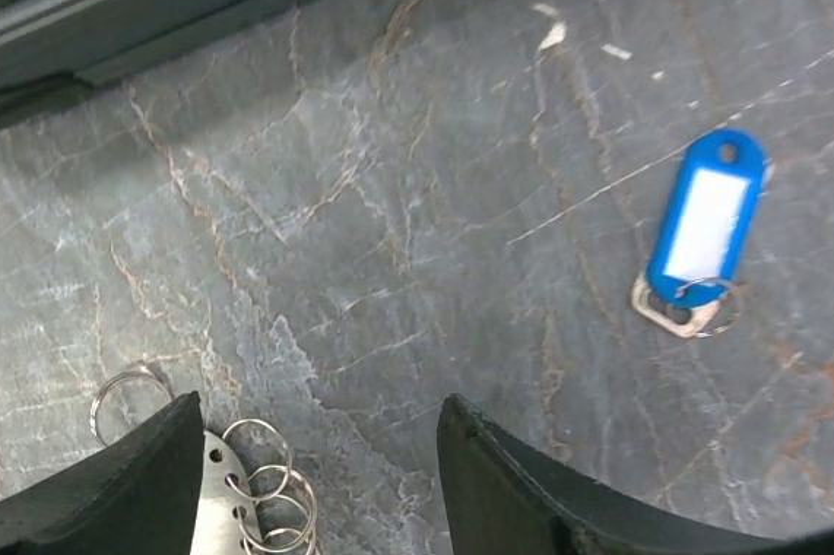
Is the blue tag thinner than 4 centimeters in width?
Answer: yes
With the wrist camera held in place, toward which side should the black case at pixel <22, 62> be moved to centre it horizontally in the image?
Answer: right
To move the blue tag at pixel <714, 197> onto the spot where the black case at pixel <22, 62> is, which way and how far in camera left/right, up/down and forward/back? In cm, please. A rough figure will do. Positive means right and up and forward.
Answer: [-16, 2, -5]
